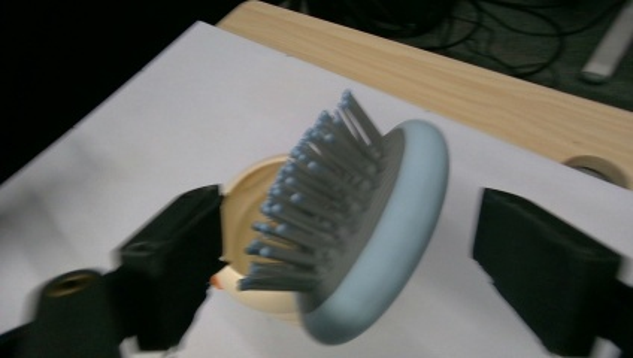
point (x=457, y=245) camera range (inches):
10.0
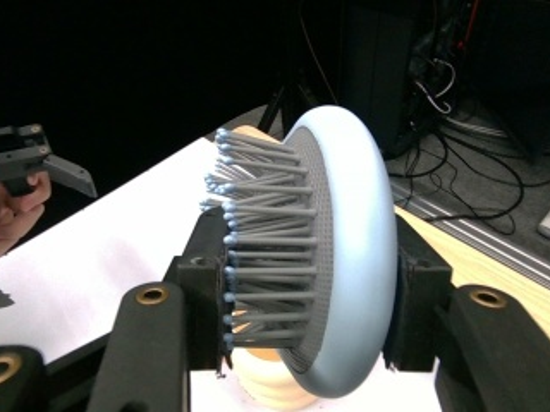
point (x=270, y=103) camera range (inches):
61.1
